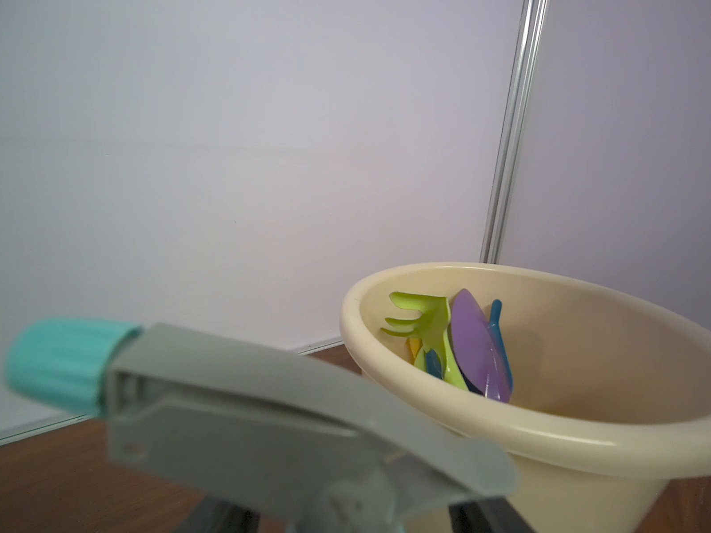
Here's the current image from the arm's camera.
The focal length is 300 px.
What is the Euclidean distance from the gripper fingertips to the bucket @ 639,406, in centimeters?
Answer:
21.4
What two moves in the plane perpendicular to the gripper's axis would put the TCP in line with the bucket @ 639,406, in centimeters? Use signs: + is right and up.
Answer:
18.9, -6.4
